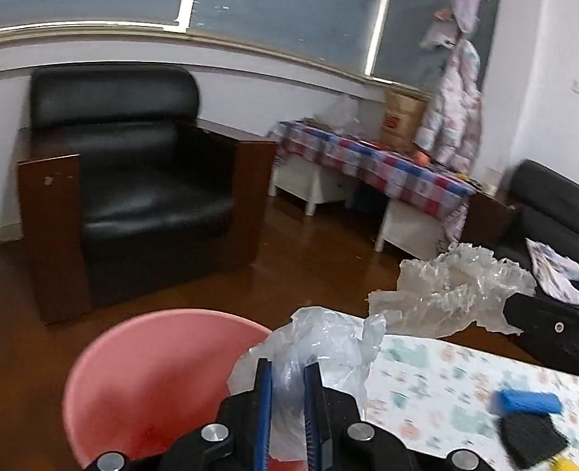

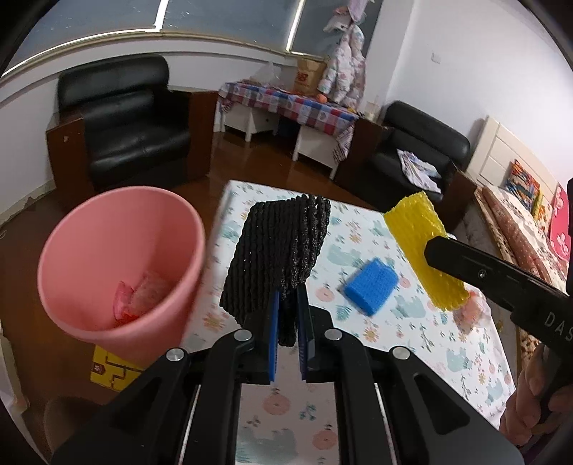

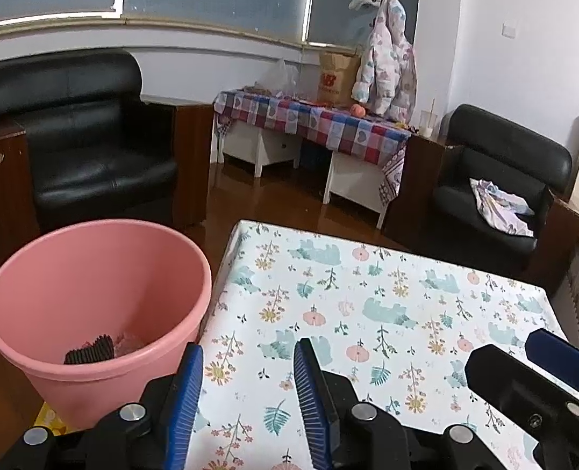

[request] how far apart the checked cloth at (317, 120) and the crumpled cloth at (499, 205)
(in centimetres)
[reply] 102
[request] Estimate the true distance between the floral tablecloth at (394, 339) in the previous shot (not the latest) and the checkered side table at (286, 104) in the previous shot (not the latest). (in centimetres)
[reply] 169
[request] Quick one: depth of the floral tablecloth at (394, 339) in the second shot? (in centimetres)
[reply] 22
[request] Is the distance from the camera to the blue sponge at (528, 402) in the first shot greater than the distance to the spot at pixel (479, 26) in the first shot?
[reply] No
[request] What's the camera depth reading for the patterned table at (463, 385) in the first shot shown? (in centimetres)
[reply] 36
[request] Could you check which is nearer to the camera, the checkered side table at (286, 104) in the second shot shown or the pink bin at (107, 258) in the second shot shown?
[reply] pink bin
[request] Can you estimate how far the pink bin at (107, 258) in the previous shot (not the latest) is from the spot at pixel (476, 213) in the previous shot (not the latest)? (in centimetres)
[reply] 153
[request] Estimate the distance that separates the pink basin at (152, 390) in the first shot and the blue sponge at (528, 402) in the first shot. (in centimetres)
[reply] 45
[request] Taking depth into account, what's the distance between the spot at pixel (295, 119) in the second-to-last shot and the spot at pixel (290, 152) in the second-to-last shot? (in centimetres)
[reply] 40
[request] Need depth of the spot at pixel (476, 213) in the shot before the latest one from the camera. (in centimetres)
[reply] 92
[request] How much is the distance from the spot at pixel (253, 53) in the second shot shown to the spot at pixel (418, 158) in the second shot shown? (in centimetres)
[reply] 180
